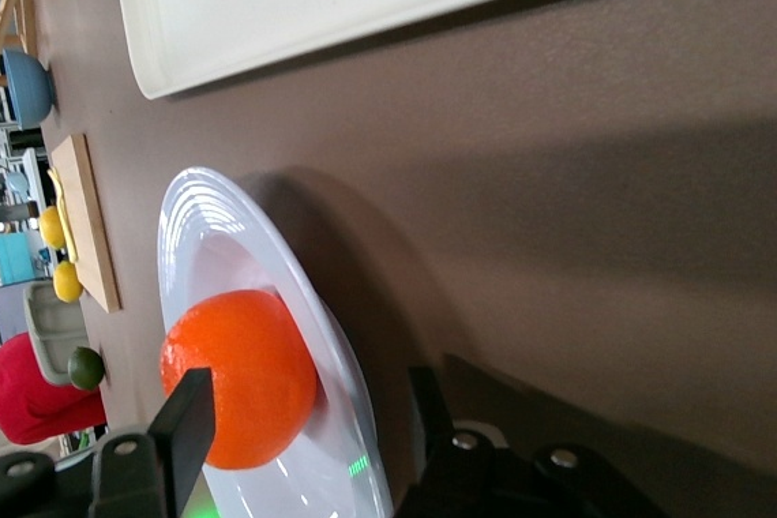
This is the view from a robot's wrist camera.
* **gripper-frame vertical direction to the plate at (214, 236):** up
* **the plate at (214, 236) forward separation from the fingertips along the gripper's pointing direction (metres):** 0.087
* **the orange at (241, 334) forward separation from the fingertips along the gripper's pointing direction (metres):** 0.045
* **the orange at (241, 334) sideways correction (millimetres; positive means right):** -29
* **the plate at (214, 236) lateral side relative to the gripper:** left
